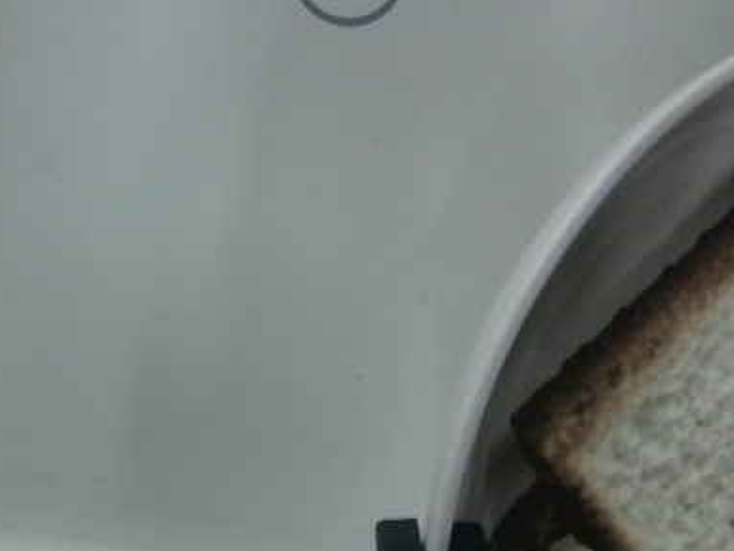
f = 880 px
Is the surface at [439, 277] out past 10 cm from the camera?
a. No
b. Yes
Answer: b.
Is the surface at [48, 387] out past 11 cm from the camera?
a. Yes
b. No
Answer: a.
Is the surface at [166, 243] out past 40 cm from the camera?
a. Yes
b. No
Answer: b.
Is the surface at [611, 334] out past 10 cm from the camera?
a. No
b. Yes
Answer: b.
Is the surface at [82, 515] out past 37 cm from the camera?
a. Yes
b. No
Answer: b.
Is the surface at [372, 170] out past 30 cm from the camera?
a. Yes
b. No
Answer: b.
